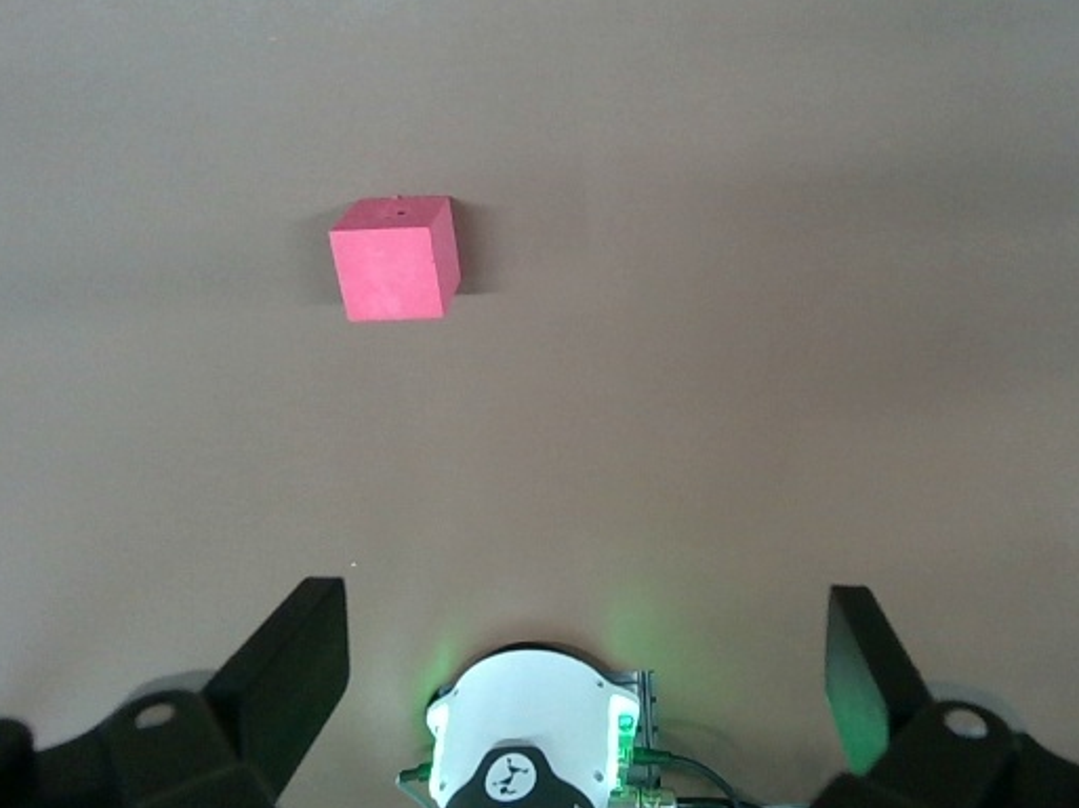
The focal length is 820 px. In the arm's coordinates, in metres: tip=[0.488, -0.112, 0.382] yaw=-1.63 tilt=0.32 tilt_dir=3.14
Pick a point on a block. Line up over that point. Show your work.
Block: at (396, 261)
Going straight down, the gripper lands at: (609, 176)
Gap right in the picture ≈ -0.127 m
Gap up in the picture ≈ -0.035 m
Picture right, in the arm's axes = (cos(yaw), sin(yaw)) = (cos(-1.63), sin(-1.63)) = (-0.059, -0.998)
Picture up, in the arm's axes = (-sin(yaw), cos(yaw)) = (0.998, -0.059)
Move = gap right * picture right + gap up * picture up = -0.127 * (-0.059, -0.998) + (-0.035) * (0.998, -0.059) = (-0.027, 0.129) m
Target = tip + move = (0.488, -0.112) + (-0.027, 0.129) = (0.461, 0.017) m
Length of the move = sqrt((-0.027)^2 + 0.129^2) = 0.132 m
Lined up already (within 0.02 m)? 0.132 >= 0.02, so no
